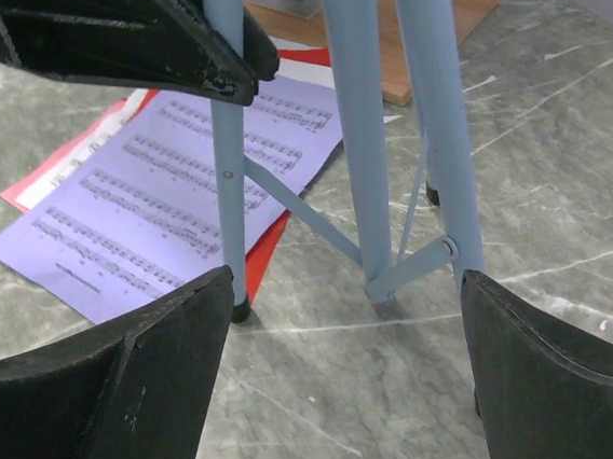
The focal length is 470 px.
1. distance camera the surface at (122,193)
In camera coordinates, the surface at (122,193) has a depth of 44.2 cm.
2. Which has the larger depth value, the surface at (270,453) or the surface at (354,75)?
Measured from the camera, the farther of the surface at (270,453) and the surface at (354,75) is the surface at (270,453).
3. what is distance between the surface at (122,193) and the surface at (270,453)
A straight line from the surface at (122,193) to the surface at (270,453) would be 26.7 cm long.
4. Let me check the distance from the surface at (464,359) to the surface at (354,75).
Straight-line distance, the surface at (464,359) to the surface at (354,75): 21.9 cm.
5. Depth of the surface at (409,422) from the viewer?
The camera sees the surface at (409,422) at a depth of 28.7 cm.
